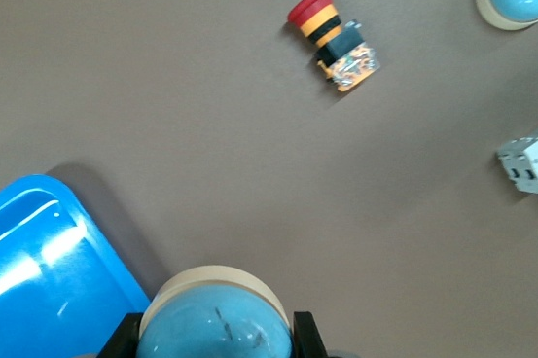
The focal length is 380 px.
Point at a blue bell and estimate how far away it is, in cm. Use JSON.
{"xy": [216, 345], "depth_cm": 11.8}
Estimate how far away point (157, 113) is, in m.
0.326
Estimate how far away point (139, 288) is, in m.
0.313
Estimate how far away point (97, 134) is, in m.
0.330
